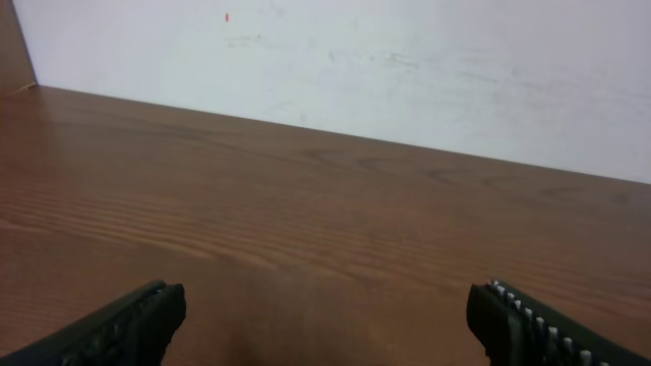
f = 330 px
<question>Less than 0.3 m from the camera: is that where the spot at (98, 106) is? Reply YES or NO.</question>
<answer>NO.</answer>
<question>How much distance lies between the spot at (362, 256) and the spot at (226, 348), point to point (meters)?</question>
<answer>The spot at (226, 348) lies at a distance from the spot at (362, 256) of about 0.160 m.</answer>
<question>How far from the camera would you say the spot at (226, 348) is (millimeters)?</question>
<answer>Measured from the camera, the spot at (226, 348) is 246 mm away.</answer>
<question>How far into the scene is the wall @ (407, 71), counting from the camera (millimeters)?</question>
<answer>The range from the camera to the wall @ (407, 71) is 557 mm.</answer>
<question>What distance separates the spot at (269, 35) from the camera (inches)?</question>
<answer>The spot at (269, 35) sits 21.2 in from the camera.</answer>
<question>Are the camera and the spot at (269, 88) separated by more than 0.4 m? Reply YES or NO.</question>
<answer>YES.</answer>
